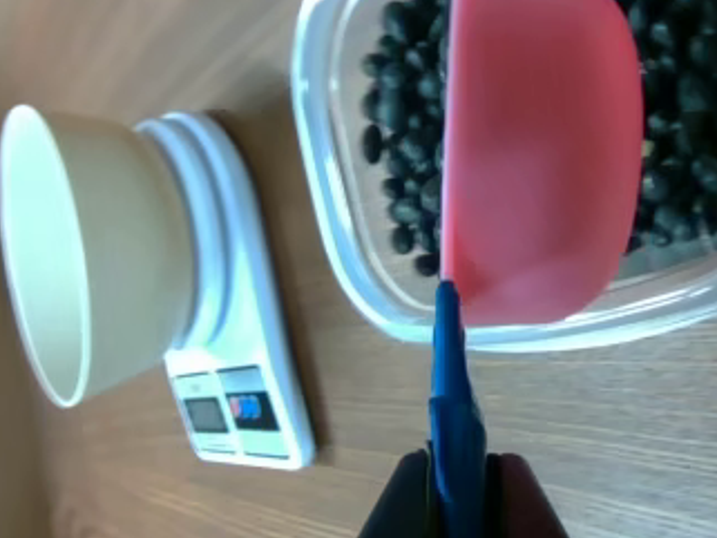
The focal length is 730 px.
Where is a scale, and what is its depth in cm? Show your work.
Pixel: (235, 382)
Edge pixels: (171, 115), (254, 465)
Size in pixels = √((254 - 171)² + (465 - 115)²) = 360 px
Real size ≈ 21.3 cm
Distance from the camera = focal length × real size / size in pixels = 730 × 21.3 / 360 = 43.2 cm
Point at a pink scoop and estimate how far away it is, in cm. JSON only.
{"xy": [508, 137], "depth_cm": 11.9}
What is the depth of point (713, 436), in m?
0.221
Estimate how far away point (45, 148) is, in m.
0.430
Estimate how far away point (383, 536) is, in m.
0.069
